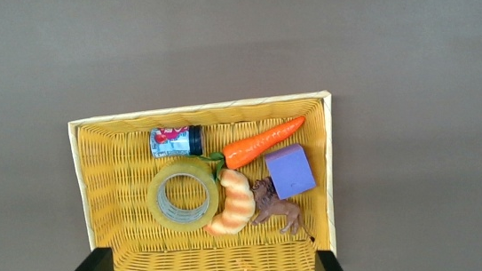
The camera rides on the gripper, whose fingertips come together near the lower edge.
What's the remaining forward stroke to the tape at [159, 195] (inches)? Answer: 14.7
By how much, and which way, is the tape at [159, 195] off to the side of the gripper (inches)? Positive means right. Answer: -4.5
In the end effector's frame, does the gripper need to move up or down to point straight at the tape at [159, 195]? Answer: down
